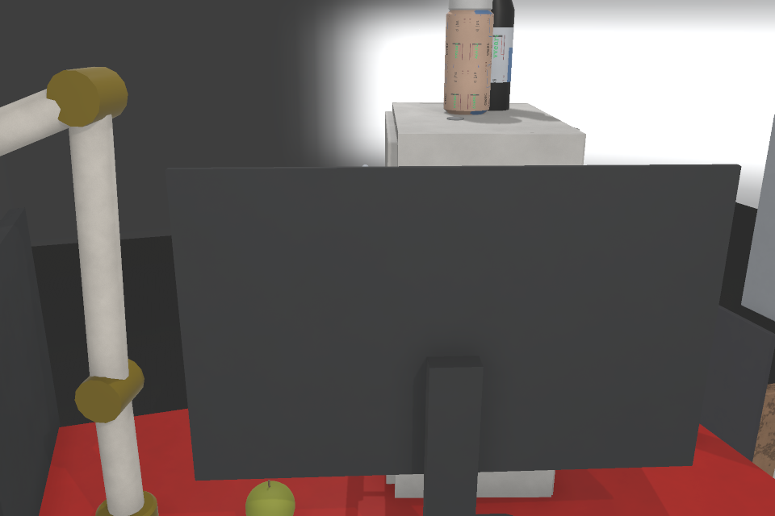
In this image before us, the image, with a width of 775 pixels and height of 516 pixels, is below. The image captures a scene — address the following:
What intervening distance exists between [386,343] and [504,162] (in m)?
0.25

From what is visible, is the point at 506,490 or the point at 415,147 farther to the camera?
the point at 506,490

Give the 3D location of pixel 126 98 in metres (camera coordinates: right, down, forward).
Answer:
(-0.277, -0.169, 0.751)

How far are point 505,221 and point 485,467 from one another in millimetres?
284

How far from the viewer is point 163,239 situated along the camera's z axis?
17.399 feet

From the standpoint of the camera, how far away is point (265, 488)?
886 millimetres

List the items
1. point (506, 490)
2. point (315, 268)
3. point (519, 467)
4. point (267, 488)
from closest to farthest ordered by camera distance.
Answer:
point (315, 268) → point (519, 467) → point (267, 488) → point (506, 490)

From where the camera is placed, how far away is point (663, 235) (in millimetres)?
713

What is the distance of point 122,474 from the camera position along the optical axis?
85.0 cm

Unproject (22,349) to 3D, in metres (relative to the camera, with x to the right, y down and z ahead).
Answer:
(-0.473, 0.119, 0.917)

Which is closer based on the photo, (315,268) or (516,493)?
(315,268)

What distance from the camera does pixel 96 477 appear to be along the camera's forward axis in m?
1.00

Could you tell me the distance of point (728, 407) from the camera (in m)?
1.87

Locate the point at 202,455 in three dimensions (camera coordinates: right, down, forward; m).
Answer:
(-0.200, 0.214, 0.763)

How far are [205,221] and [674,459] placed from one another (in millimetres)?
576

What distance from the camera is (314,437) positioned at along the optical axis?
2.506ft

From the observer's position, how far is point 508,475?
3.115 ft

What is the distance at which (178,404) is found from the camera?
300.9 cm

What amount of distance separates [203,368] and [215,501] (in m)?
0.31

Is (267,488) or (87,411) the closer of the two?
(87,411)

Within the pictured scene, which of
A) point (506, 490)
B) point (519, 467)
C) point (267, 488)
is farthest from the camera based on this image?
point (506, 490)

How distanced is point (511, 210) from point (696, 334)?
249 millimetres

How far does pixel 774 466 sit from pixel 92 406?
2.22 m
